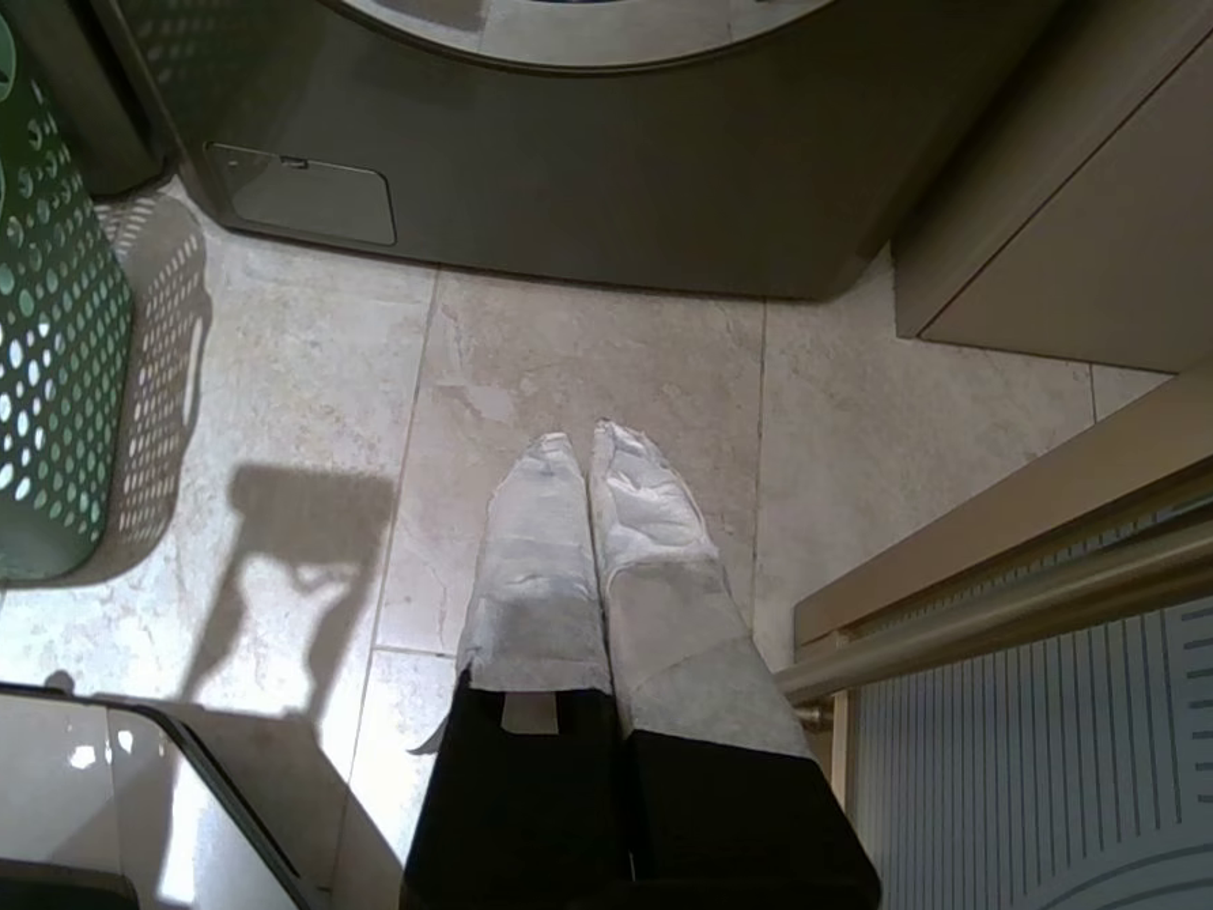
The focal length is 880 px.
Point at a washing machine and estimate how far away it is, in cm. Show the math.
Location: (654, 144)
Opposite edges: (178, 149), (951, 149)
Size in the image = 951 - 178 = 773 px
Physical size ~ 63.1 cm
Depth = focal length * physical size / size in the image = 880 * 63.1 / 773 = 71.8 cm
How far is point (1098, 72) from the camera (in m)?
0.571
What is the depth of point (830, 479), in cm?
82.0
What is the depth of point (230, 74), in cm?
65.8
